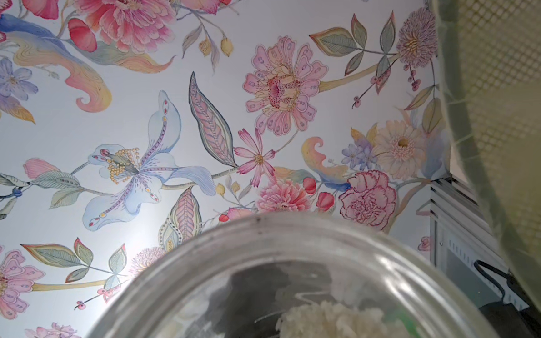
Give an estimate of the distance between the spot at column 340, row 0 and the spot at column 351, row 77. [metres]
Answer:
0.114 metres
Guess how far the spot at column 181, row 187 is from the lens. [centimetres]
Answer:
57.3 centimetres
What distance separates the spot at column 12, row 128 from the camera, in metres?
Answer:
0.489 metres
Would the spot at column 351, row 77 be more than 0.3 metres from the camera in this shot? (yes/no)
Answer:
Yes
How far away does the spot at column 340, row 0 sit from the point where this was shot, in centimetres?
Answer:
50.0 centimetres
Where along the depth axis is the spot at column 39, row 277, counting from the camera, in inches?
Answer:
23.2 inches
